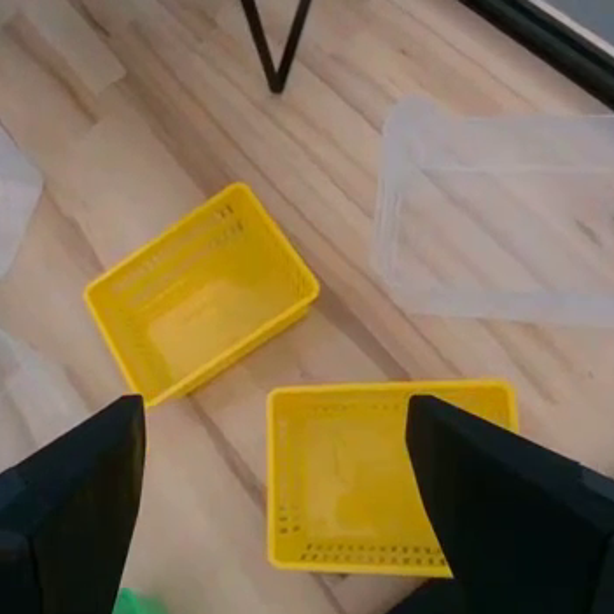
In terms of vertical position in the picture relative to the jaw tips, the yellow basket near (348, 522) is further down.
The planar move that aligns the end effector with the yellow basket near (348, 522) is 2.9 inches right and 8.5 inches down.
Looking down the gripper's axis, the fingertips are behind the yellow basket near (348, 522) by 8.8 inches.
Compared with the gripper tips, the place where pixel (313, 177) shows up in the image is higher.
